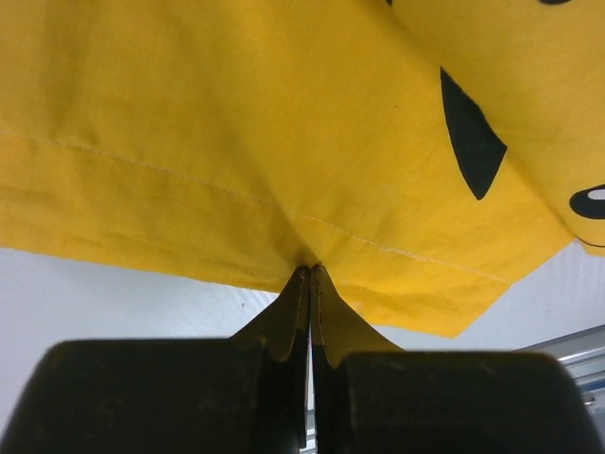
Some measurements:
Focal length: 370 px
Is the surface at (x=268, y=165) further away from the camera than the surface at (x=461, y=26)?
yep

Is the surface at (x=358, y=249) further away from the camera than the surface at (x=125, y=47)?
yep

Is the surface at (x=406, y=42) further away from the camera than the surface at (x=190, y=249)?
nope

